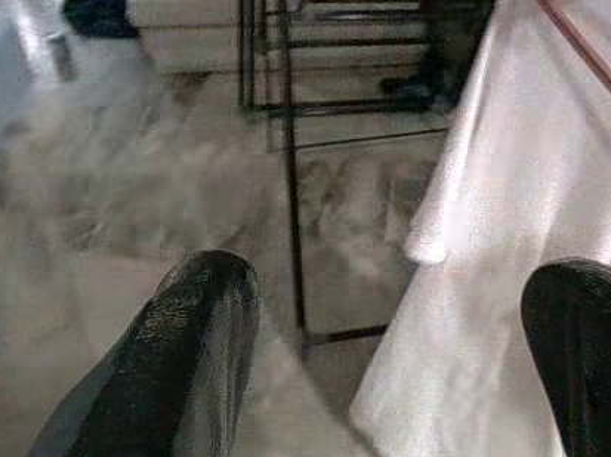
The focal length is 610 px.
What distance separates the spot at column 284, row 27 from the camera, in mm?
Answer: 874 millimetres
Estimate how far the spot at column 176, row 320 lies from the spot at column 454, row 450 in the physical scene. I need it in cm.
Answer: 86.0 centimetres
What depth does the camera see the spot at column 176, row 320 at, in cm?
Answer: 7.5 centimetres
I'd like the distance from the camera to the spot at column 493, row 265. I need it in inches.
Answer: 24.6 inches
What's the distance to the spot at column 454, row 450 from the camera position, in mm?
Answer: 844 millimetres
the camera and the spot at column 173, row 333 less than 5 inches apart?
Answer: yes
